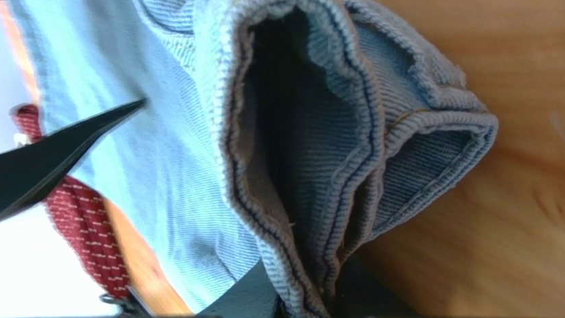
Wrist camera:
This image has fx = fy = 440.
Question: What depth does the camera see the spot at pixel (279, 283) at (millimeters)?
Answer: 87 millimeters.

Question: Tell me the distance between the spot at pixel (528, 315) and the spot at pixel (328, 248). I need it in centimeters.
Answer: 6.5 centimeters.

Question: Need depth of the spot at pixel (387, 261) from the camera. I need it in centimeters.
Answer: 15.1 centimeters.

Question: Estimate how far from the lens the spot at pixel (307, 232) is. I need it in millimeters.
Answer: 93 millimeters.

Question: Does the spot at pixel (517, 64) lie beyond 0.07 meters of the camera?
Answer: Yep.

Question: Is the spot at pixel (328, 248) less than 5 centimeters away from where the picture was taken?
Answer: Nope.

